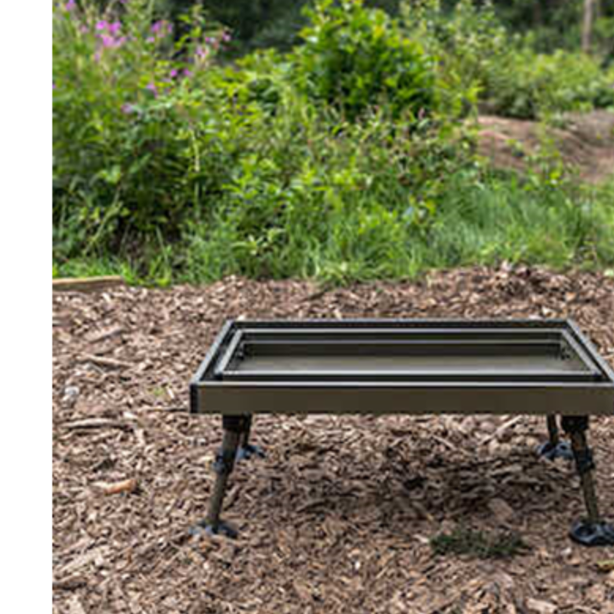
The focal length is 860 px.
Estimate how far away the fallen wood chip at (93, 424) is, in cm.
320.9
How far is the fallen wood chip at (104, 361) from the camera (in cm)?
369.1
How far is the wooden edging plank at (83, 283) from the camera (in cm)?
439.8
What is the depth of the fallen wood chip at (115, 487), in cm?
280.7
